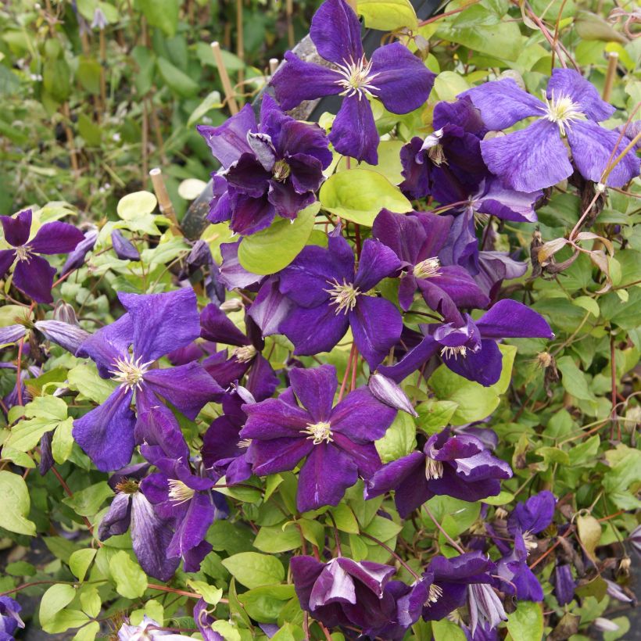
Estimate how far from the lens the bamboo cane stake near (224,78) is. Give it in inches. 36.4 inches
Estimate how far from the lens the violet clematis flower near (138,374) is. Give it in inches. 24.8 inches
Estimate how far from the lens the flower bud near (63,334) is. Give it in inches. 26.8 inches
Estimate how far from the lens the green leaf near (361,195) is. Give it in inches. 24.4 inches
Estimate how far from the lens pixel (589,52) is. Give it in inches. 33.5 inches
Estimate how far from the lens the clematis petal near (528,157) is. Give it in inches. 24.6 inches
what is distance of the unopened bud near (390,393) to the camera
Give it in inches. 23.2 inches
